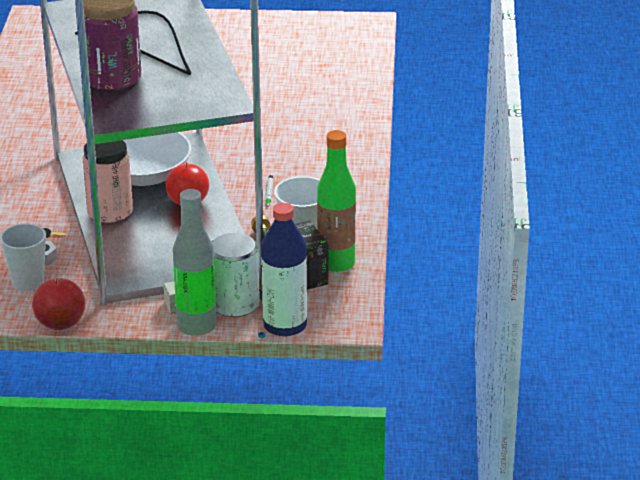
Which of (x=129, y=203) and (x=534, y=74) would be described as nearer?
(x=129, y=203)

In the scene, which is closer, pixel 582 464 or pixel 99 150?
pixel 99 150

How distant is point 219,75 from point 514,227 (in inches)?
20.75

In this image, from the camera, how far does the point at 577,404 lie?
4.016m

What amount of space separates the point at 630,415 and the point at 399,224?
2.792ft

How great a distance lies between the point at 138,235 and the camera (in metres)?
3.096

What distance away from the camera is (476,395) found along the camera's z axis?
4.026 meters

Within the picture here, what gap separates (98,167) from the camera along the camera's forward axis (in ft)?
10.054

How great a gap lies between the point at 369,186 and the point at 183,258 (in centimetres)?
52.1

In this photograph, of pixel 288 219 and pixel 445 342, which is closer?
pixel 288 219

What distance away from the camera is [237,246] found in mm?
2897

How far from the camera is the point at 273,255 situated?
2817 mm

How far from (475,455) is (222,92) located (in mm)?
1262

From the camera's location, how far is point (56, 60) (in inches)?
142.41

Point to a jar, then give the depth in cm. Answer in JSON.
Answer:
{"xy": [112, 43], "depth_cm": 286.0}

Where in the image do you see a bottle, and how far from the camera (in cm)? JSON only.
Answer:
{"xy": [284, 275], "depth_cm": 283.2}

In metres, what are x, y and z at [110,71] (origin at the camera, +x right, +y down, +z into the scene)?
(-0.312, -0.251, 2.886)

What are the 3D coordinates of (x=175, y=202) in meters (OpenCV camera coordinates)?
(-0.236, -0.061, 3.153)

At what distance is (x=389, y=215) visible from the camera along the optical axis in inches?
181.88
